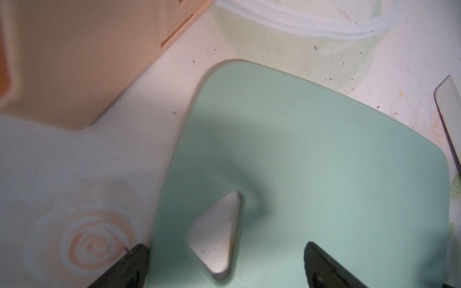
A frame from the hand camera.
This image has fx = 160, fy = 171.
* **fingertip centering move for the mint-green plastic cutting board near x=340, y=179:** Right by 9.8cm, then up by 0.3cm
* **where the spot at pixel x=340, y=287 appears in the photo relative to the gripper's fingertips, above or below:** Below
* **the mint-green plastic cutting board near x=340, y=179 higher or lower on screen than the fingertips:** Higher
